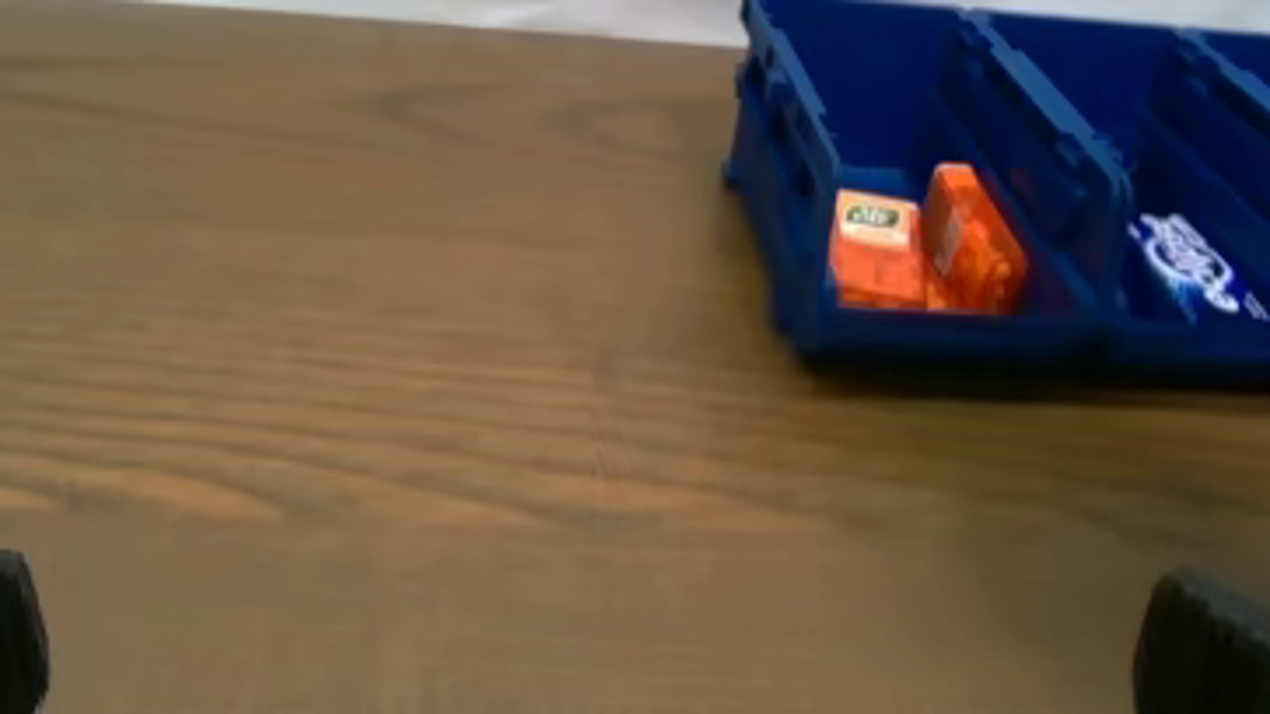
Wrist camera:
What's the grasp width for the orange box at (977, 260)?
a) 17 mm b) 30 mm
Answer:
b
Estimate how far from the lens the orange box at (977, 260) is.
a) 189 mm b) 391 mm
Answer:
b
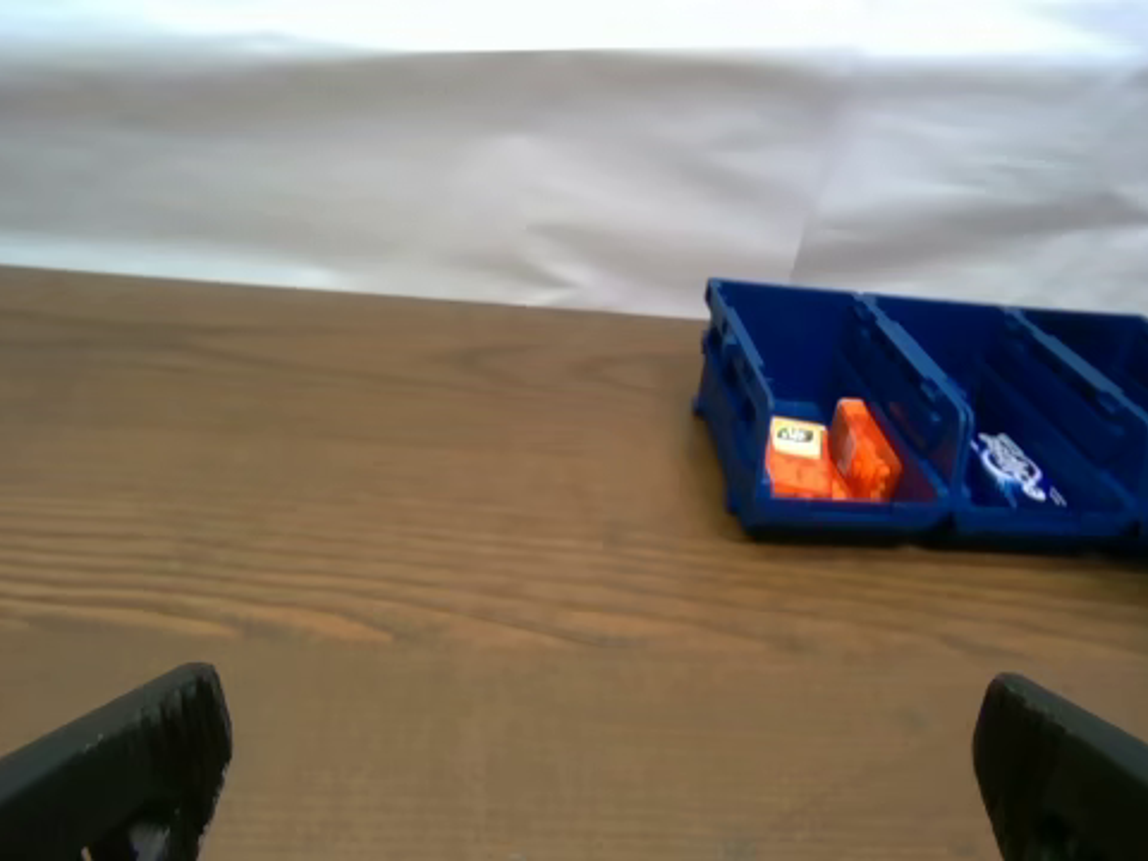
Estimate how far from the lens the orange box at (866, 455) is.
a) 392 mm b) 617 mm
Answer:
a
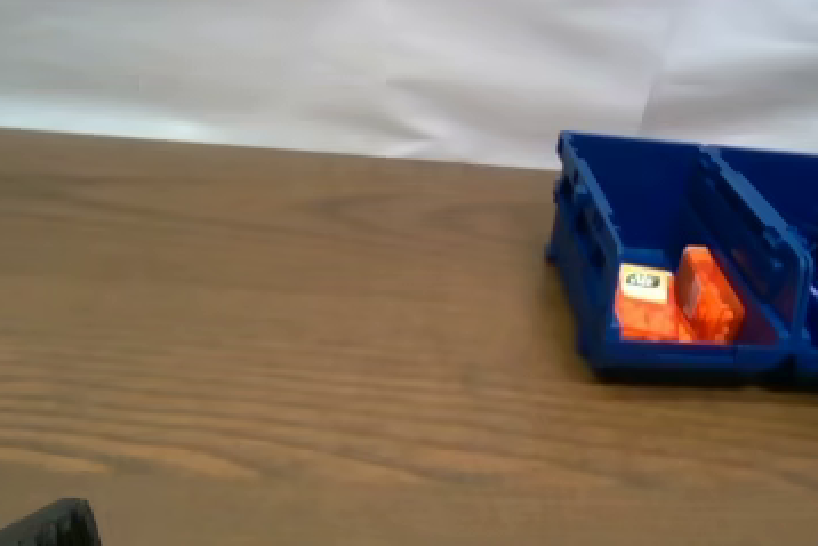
Estimate how far from the lens the orange box at (711, 307) is.
a) 934 mm b) 1444 mm c) 391 mm d) 605 mm
Answer:
c
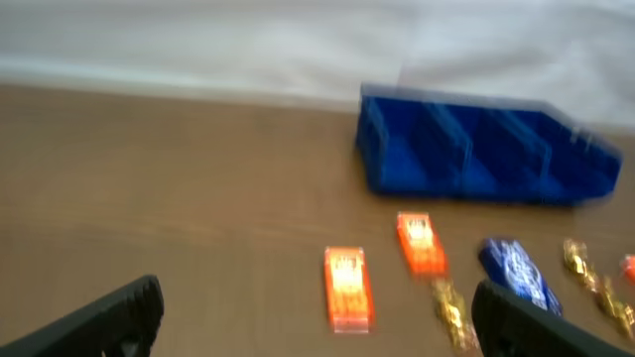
Estimate how far from the lens the orange box at (351, 310) is.
a) 259 mm b) 69 mm c) 133 mm d) 505 mm
Answer:
a
